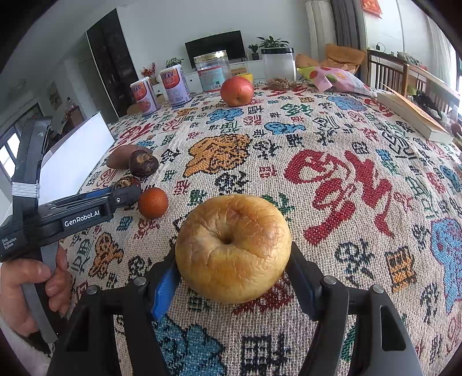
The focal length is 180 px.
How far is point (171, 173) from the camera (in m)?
0.216
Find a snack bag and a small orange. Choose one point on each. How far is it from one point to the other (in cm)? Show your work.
Snack bag: pixel (324, 77), depth ≈ 31.0 cm
Small orange: pixel (153, 201), depth ≈ 15.5 cm
Difference in the image plane ≈ 41.4 cm
Depth difference = 31.0 - 15.5 = 15.5 cm
Straight-line distance = sqrt(difference in the image plane^2 + depth difference^2) = sqrt(41.4^2 + 15.5^2) = 44.2 cm
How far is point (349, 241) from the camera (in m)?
0.115
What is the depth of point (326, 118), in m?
0.240
